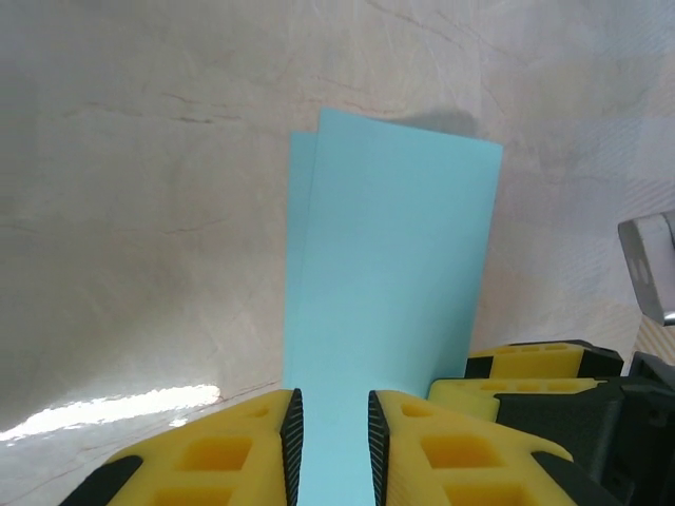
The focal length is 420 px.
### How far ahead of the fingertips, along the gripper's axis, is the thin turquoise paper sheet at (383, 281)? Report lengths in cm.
7.1 cm.

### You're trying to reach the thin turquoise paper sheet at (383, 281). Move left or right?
Right.

